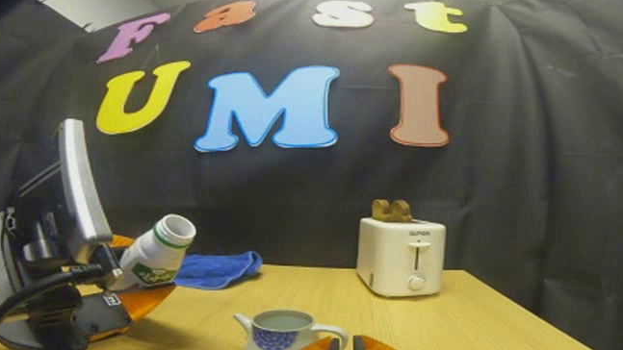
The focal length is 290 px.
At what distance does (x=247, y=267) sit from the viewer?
1.964 feet

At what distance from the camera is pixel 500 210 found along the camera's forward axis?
0.64 metres

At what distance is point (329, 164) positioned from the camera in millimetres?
726

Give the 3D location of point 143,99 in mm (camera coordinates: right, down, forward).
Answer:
(-548, -329, 809)

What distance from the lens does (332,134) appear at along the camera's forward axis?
28.86 inches

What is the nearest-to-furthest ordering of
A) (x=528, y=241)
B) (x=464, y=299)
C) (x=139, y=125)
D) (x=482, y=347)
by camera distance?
(x=482, y=347), (x=464, y=299), (x=528, y=241), (x=139, y=125)

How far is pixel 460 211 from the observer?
26.77 inches

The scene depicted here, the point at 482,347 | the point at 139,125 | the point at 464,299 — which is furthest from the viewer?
the point at 139,125

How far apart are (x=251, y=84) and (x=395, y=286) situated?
0.68 m

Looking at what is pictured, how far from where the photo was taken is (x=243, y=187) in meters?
0.74

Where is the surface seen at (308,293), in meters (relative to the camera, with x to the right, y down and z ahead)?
(-0.007, 0.251, 0.507)

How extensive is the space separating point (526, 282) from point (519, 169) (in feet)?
1.13

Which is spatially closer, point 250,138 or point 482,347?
point 482,347

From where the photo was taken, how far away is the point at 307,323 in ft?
0.85

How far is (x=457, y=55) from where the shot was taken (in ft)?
2.38

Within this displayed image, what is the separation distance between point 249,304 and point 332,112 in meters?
0.55

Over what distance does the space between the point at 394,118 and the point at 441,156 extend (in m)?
0.16

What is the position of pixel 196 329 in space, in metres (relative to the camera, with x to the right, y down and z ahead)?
(-0.166, 0.231, 0.327)

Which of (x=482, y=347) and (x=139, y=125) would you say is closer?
(x=482, y=347)

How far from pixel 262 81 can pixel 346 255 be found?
584mm

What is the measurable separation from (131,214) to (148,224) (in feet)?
0.27

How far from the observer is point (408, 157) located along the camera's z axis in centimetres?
70.9

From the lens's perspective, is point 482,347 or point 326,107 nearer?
point 482,347
